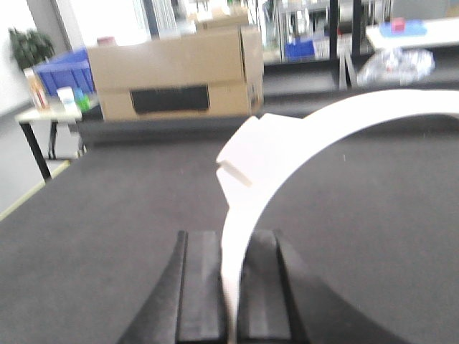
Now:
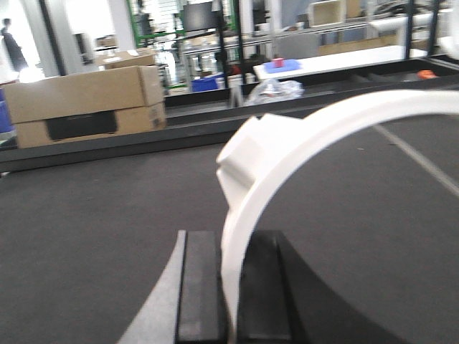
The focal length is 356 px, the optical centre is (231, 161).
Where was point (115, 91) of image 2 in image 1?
[210, 61]
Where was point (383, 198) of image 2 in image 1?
out of view
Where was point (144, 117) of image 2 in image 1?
[241, 95]
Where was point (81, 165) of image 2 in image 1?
[166, 144]
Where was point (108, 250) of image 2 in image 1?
hidden
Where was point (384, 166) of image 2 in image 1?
out of view
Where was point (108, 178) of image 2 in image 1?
[195, 165]
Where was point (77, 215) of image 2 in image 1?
[159, 212]
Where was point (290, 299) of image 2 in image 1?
on the gripper
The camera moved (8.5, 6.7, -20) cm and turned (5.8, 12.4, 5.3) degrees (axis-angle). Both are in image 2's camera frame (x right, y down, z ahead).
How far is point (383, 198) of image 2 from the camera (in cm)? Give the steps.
In image 1: out of view, so can't triangulate
Depth by eye ~ 77.5 cm
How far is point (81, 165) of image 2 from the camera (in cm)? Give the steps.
In image 1: (166, 144)
Lens distortion: small
Corrected for the turn = (166, 144) rotated by (-5.8, -12.4, -5.3) degrees = (82, 190)
Disparity in y = 190 - 165 = 25 px
Pixels from centre = 190 - 161 = 29 px
Depth = (focal length * move down - pixels from centre * move ahead) / disparity = (356 * 6.7 - 29 * (-20)) / 25 = (2385.2 - (-580)) / 25 = 2965.2 / 25 = 118.6 cm
